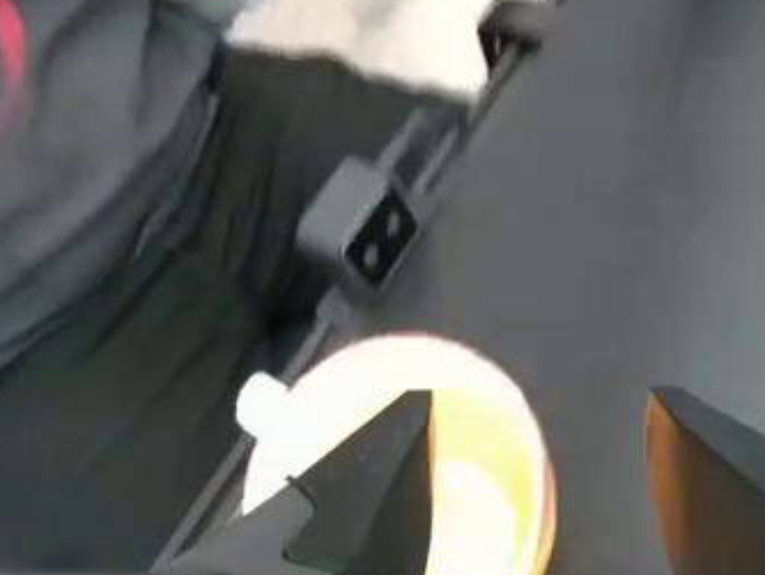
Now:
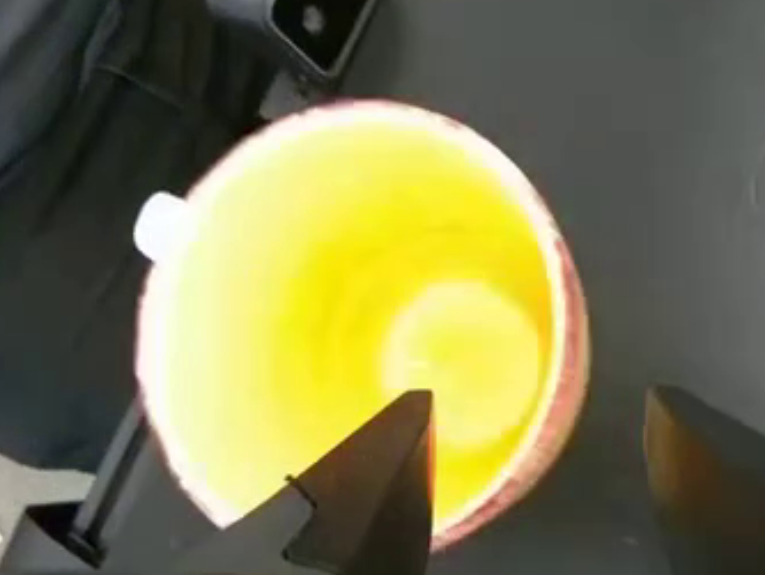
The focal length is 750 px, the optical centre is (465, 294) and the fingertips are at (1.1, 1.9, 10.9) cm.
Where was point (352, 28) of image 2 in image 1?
[395, 260]
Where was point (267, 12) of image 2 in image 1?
[341, 249]
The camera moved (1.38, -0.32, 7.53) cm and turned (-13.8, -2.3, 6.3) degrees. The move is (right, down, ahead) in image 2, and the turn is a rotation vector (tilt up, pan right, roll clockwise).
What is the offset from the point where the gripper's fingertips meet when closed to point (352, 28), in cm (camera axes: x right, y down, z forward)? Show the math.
Match in image 1: (395, 260)
Lens distortion: small
Without the rotation = (395, 260) rotated by (13.8, 2.3, -6.3) degrees = (410, 81)
Parallax in x = 410 - 352 = 58 px
Pixels from centre = 410 - 465 = -55 px
Depth = (focal length × move right - pixels from centre × move ahead) / parallax = (750 × 1.38 - (-55) × 7.53) / 58 = (1035 - (-414.15)) / 58 = 1449.15 / 58 = 25.0 cm
Right of the camera = (x - centre x) × depth / focal length = (352 - 465) × 25.0 / 750 = -3.8 cm
Down from the camera = (y - centre y) × depth / focal length = (28 - 294) × 25.0 / 750 = -8.9 cm
From the fingertips = (right, down, depth) - fingertips = (-3.8, -8.9, 25.0) - (1.1, 1.9, 10.9) = (-4.9, -10.8, 14.1) cm
Would closing now pinch that exact spot? no
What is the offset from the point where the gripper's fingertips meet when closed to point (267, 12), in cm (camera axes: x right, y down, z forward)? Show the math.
Match in image 1: (341, 249)
Lens distortion: small
Without the rotation = (341, 249) rotated by (13.8, 2.3, -6.3) degrees = (353, 76)
Parallax in x = 353 - 267 = 86 px
Pixels from centre = 353 - 465 = -112 px
Depth = (focal length × move right - pixels from centre × move ahead) / parallax = (750 × 1.38 - (-112) × 7.53) / 86 = (1035 - (-843.36)) / 86 = 1878.36 / 86 = 21.8 cm
Right of the camera = (x - centre x) × depth / focal length = (267 - 465) × 21.8 / 750 = -5.8 cm
Down from the camera = (y - centre y) × depth / focal length = (12 - 294) × 21.8 / 750 = -8.2 cm
From the fingertips = (right, down, depth) - fingertips = (-5.8, -8.2, 21.8) - (1.1, 1.9, 10.9) = (-6.9, -10.1, 10.9) cm
Would closing now pinch that exact spot? no
